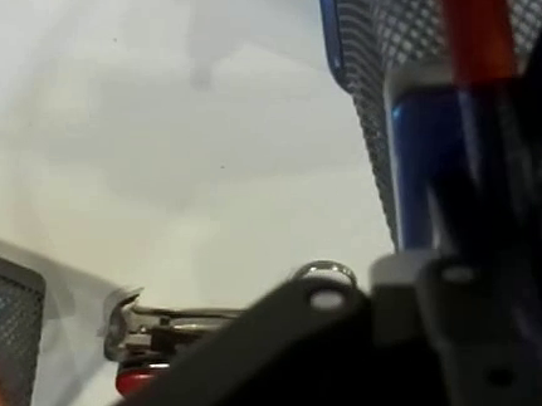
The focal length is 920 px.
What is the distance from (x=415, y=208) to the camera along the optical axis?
168mm

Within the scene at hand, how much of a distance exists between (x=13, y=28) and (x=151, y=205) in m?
0.080

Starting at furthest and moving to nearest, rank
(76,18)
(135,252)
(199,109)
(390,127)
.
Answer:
(135,252) → (199,109) → (76,18) → (390,127)

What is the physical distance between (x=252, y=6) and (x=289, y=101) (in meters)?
0.036

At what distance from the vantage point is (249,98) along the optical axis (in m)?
0.292

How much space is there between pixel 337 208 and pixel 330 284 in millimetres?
202

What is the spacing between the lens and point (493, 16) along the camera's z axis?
0.472 feet

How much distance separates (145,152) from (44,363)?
0.400ft

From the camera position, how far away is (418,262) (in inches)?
5.84

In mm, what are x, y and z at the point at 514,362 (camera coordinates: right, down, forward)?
(26, 17, 99)

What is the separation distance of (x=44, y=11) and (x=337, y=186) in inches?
4.41

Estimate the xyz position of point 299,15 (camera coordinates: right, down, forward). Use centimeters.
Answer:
(0.9, -5.6, 27.0)

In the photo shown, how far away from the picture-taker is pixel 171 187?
320 millimetres

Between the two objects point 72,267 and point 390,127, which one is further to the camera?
point 72,267

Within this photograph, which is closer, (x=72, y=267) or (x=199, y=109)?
(x=199, y=109)

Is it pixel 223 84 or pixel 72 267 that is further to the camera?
pixel 72 267

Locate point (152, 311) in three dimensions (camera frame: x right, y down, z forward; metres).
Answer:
(-0.045, 0.041, 0.362)

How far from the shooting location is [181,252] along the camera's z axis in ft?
1.119

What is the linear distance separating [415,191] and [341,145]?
140mm

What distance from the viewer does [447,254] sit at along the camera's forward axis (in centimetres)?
13.7

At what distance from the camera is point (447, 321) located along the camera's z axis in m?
0.114

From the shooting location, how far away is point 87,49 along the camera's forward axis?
28.2 cm

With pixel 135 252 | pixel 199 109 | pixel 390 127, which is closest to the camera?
pixel 390 127
